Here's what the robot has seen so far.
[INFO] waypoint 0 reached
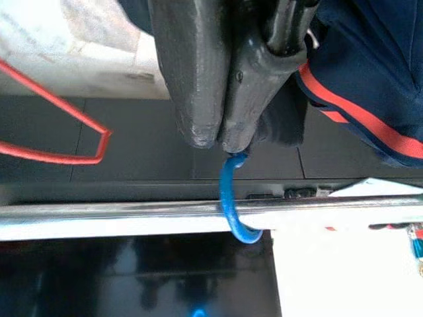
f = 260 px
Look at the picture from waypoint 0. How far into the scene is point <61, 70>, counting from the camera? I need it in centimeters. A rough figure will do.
Roughly 102 cm.
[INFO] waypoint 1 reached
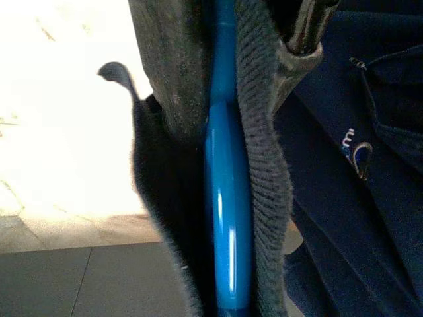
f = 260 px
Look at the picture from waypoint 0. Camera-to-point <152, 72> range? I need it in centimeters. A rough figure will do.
Roughly 108 cm.
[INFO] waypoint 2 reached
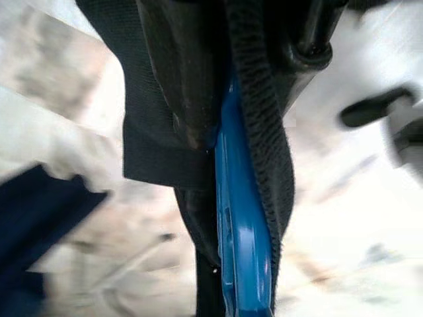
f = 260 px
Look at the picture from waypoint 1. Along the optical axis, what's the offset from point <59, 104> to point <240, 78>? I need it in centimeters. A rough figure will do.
Roughly -70 cm.
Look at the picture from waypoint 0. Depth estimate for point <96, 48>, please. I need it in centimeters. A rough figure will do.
Roughly 96 cm.
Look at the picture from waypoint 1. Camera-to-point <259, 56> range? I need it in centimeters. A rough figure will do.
Roughly 6 cm.
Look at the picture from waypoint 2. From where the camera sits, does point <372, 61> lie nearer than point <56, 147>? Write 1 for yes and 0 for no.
1
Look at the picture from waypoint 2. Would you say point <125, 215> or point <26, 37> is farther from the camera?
Point <125, 215>.
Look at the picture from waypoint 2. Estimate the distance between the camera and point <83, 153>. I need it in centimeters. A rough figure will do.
Roughly 95 cm.
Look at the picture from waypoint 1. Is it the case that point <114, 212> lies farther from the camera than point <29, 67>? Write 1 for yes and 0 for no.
1
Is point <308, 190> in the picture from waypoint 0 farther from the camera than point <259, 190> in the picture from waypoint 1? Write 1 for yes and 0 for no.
1
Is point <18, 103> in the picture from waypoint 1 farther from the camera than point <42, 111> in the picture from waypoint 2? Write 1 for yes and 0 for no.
0
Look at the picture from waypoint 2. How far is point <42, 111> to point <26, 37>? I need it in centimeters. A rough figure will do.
Roughly 24 cm.
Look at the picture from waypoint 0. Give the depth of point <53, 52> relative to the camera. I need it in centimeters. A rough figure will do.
Roughly 95 cm.
